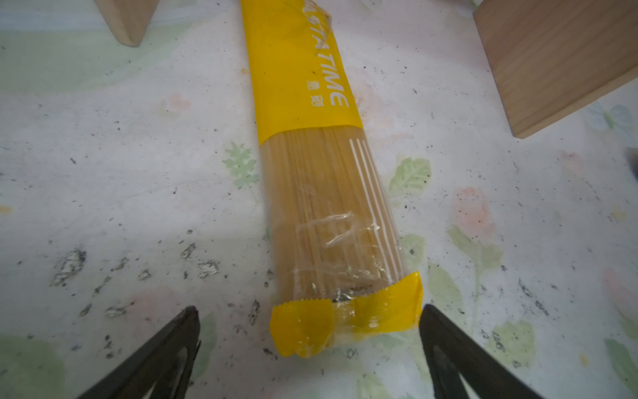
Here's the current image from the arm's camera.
Q1. Depth of the spot at pixel (87, 55) from the viewer?
A: 28.2 centimeters
B: 16.4 centimeters
C: 9.6 centimeters
D: 48.4 centimeters
A1. B

Q2. Depth of the spot at pixel (135, 250) from the viewer?
A: 6.1 centimeters
B: 13.0 centimeters
C: 27.7 centimeters
A2. B

Q3. Depth of the spot at pixel (157, 326) from the viewer?
A: 4.7 centimeters
B: 12.1 centimeters
C: 7.5 centimeters
A3. B

Q4. Depth of the spot at pixel (261, 180) from the viewer?
A: 16.3 centimeters
B: 34.2 centimeters
C: 71.6 centimeters
A4. A

Q5. Depth of the spot at pixel (208, 54) from the viewer?
A: 38.9 centimeters
B: 19.0 centimeters
C: 27.2 centimeters
A5. B

Q6. Depth of the spot at pixel (276, 238) from the viewer?
A: 8.9 centimeters
B: 13.7 centimeters
C: 21.0 centimeters
D: 5.8 centimeters
A6. B

Q7. What's the camera's distance to the spot at pixel (413, 151)?
A: 20.6 centimeters
B: 43.4 centimeters
A7. A

Q8. how far the spot at pixel (276, 238) from the spot at pixel (87, 55)
A: 32.4 centimeters
B: 55.6 centimeters
C: 11.0 centimeters
D: 18.9 centimeters
A8. D

